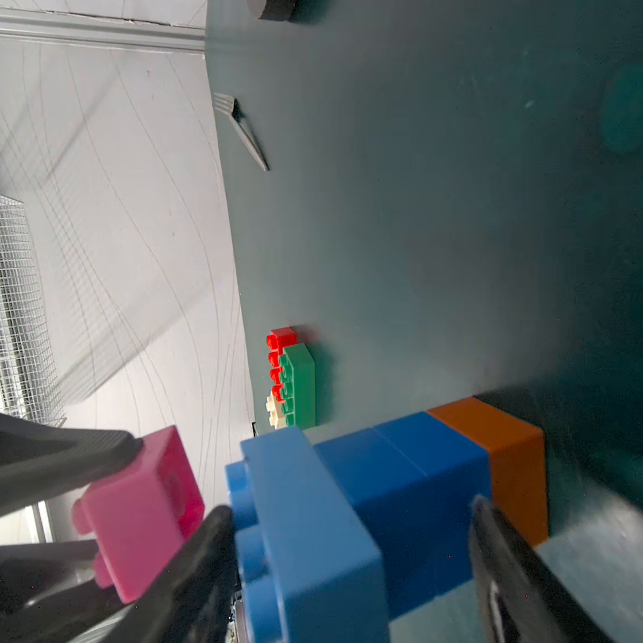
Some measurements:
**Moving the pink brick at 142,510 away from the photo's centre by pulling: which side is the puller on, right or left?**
left

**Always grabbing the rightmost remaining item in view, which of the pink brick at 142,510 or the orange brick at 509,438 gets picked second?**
the pink brick

